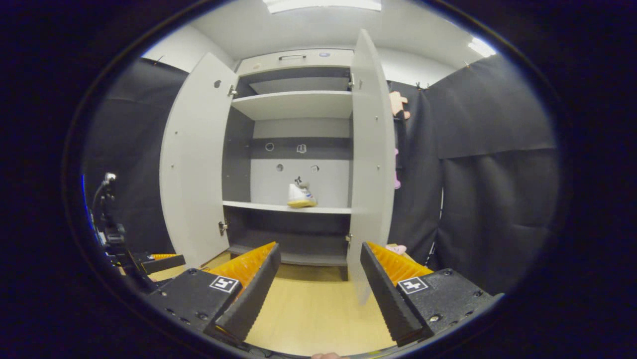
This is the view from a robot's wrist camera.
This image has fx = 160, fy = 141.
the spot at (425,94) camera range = 937 mm
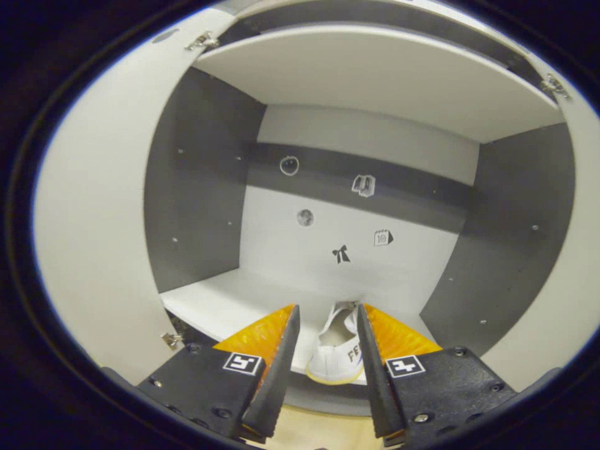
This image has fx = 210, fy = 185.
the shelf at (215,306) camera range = 303 mm
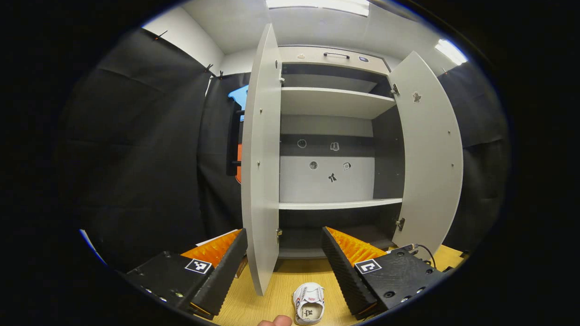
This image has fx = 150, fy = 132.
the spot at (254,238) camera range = 180 mm
